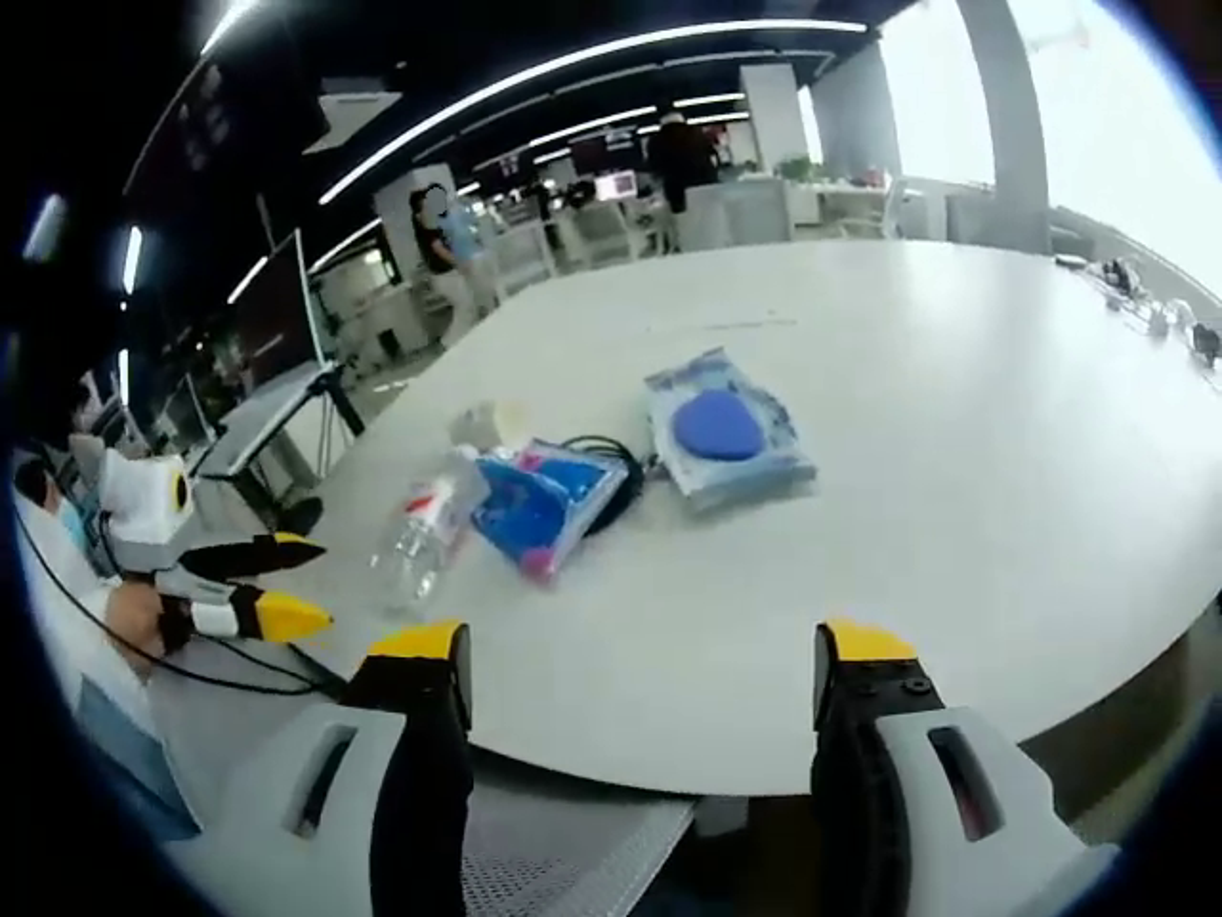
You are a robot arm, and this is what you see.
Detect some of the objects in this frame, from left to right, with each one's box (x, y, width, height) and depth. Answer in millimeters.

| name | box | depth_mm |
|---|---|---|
| clear plastic bottle | [370, 447, 119, 164] | 282 |
| blue snack packet | [472, 439, 154, 144] | 309 |
| office chair | [491, 220, 67, 84] | 2835 |
| black coiled cable | [561, 436, 86, 101] | 326 |
| office chair | [573, 201, 67, 66] | 2729 |
| blue disc in plastic bag | [672, 390, 94, 70] | 376 |
| office chair | [716, 178, 78, 67] | 1476 |
| office chair | [836, 178, 69, 63] | 2077 |

